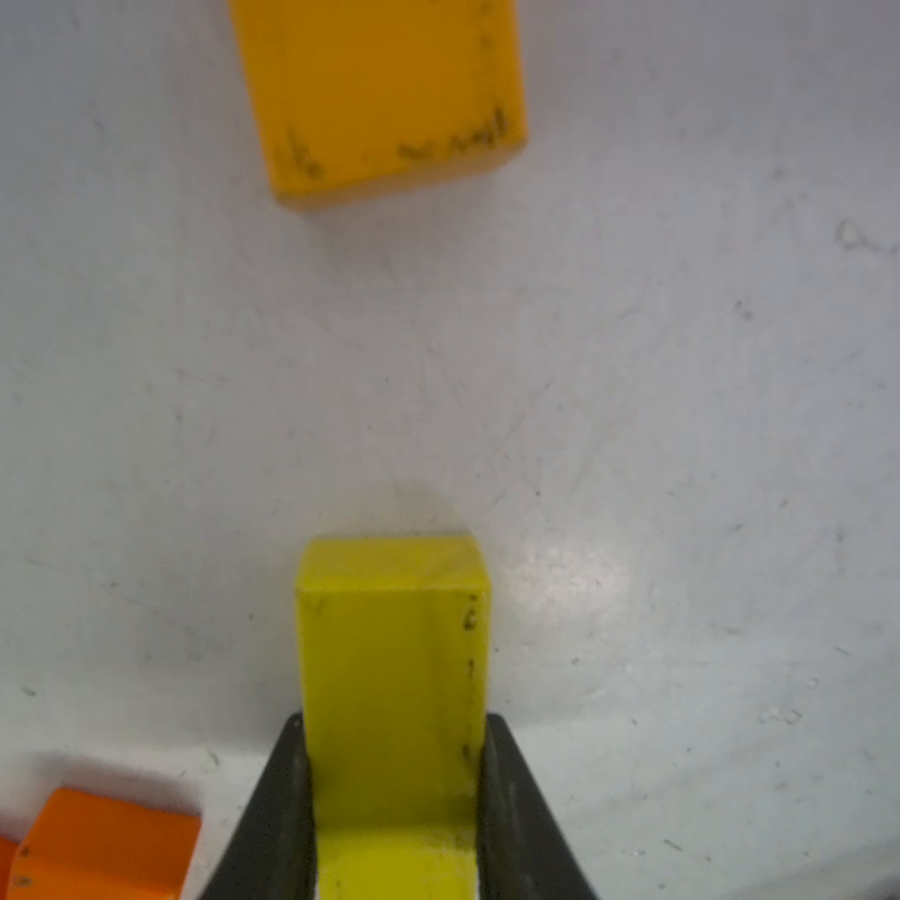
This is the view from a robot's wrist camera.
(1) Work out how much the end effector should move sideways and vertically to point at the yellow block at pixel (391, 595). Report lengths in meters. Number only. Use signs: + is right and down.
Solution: 0.000, -0.040
